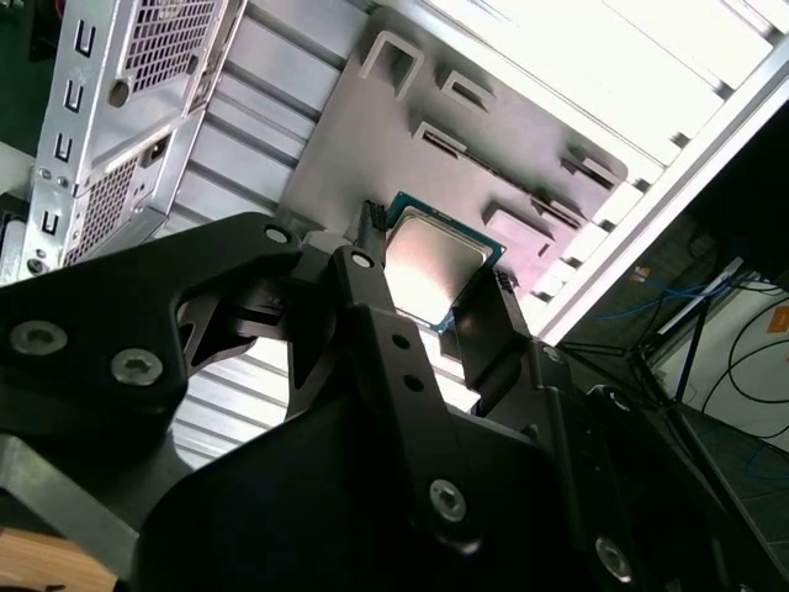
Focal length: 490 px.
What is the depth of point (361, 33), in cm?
31.8
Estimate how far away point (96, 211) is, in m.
0.275
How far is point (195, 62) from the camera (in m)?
0.267
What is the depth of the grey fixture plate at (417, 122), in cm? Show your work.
Actual size ~ 21.4 cm
Edges: (328, 103), (573, 237)
Size in pixels = sqrt((573 - 328)**2 + (237 - 103)**2) = 279 px
Distance = focal length * actual size / size in pixels = 490 * 21.4 / 279 = 37.6 cm
